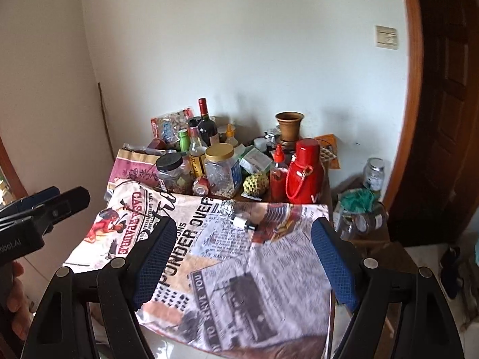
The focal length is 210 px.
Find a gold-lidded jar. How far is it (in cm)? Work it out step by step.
Position in the image: (222, 170)
Opposite edges: (205, 173), (239, 166)
Apparent span = √((239 - 205)² + (173 - 166)²) = 35 px
Real span ≈ 10.9 cm
Distance = focal length × real span / apparent span = 210 × 10.9 / 35 = 65.4 cm
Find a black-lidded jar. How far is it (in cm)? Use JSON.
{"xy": [172, 173], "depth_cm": 63.0}
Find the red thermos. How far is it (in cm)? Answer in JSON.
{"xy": [305, 171], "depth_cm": 50.3}
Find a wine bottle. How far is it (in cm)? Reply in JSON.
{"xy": [206, 124], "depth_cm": 71.5}
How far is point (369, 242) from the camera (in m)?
0.711
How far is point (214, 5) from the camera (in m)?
0.620
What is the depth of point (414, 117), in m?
0.621
